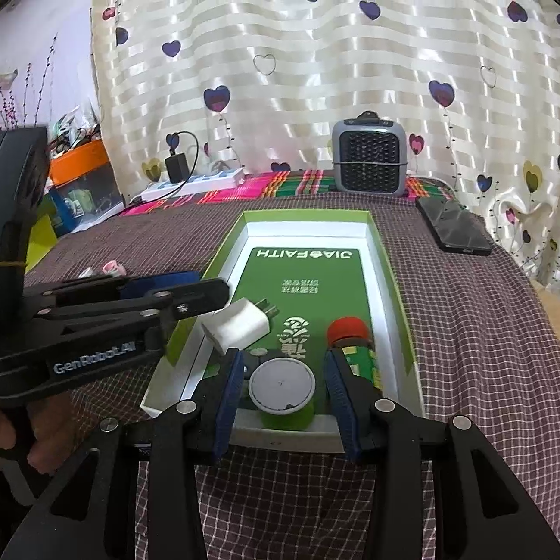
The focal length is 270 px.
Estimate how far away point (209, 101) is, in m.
0.47
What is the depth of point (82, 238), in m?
0.45
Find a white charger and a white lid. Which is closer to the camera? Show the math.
White charger: at (241, 323), depth ≈ 18.2 cm
White lid: at (282, 384), depth ≈ 12.7 cm
Compare the depths: 12.7 < 18.2
Closer to the camera: white lid
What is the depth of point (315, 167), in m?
0.56
